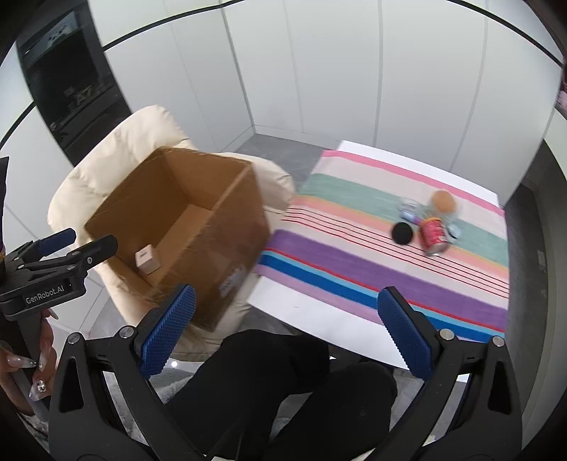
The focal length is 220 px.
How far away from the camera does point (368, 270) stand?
392 millimetres

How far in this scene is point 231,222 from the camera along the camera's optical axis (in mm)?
340

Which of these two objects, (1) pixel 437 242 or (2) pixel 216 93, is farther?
(2) pixel 216 93

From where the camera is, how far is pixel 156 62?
0.700 metres

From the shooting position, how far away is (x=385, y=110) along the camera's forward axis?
909 mm

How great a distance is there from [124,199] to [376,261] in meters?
0.570

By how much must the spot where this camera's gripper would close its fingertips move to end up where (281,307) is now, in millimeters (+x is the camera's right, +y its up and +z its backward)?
(-8, -115, -248)

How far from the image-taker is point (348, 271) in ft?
1.304

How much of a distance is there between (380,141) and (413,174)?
0.670 m

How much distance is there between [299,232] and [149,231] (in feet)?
1.303

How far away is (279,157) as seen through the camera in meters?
1.352

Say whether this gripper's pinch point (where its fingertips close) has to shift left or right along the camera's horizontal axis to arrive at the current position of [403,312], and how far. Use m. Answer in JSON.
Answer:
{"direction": "right", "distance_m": 0.052}

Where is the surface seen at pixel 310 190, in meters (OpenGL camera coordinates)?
(0.061, 0.082, -0.529)

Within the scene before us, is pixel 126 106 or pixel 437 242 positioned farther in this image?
pixel 126 106

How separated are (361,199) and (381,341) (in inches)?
12.51

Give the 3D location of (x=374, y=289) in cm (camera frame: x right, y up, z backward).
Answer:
(16.4, -12.0, -36.8)

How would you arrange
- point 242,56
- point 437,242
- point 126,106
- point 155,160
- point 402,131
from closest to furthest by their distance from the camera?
1. point 437,242
2. point 155,160
3. point 126,106
4. point 402,131
5. point 242,56

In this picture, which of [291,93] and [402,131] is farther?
[291,93]

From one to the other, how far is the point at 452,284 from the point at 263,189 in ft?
1.583

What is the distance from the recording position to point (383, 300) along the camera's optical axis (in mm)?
102

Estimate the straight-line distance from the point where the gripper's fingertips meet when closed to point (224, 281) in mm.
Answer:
274

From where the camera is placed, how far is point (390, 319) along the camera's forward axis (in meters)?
0.093

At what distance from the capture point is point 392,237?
42.0cm

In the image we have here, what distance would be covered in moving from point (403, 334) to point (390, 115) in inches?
44.62

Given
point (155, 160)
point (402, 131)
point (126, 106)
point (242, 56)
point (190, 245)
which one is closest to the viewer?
point (190, 245)

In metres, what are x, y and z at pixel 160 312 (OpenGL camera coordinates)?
(-0.056, -0.039, -0.080)

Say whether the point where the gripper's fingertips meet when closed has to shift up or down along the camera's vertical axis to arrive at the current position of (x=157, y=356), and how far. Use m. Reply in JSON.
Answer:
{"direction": "down", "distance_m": 0.018}
